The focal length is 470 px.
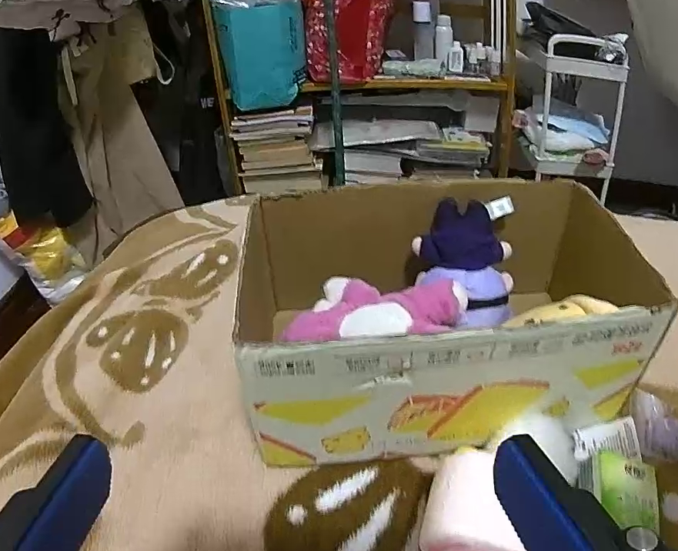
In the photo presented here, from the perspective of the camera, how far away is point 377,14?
37.00 inches

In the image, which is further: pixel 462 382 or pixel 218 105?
pixel 218 105

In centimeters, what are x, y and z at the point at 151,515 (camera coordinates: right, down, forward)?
(-11.5, 14.8, 25.1)

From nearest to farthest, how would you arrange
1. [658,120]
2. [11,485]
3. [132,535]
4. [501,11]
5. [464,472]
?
[464,472], [132,535], [11,485], [501,11], [658,120]

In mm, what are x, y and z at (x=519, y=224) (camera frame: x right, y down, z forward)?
(139, -40, 346)

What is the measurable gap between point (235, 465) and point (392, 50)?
1.110m

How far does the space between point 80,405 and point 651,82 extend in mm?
1368

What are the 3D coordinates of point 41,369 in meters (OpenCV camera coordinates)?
(-0.281, 0.087, 0.381)

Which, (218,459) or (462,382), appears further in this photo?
(218,459)

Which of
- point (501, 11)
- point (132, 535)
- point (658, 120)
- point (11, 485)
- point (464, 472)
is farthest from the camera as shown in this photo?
point (658, 120)

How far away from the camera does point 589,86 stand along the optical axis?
1095mm

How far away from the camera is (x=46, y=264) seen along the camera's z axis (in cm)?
99.3

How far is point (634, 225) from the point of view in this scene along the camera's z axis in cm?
50.9

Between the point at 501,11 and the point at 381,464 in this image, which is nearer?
the point at 381,464

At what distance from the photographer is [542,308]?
0.275m

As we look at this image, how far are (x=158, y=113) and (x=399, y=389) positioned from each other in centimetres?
106.2

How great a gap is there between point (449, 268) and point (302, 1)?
2.848ft

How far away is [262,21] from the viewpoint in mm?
890

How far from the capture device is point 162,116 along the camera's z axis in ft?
3.545

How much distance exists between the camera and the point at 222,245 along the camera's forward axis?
500 mm

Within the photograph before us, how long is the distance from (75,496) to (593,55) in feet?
3.556

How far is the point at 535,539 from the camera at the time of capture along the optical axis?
8.2 cm

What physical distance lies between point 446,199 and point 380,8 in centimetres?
81.6
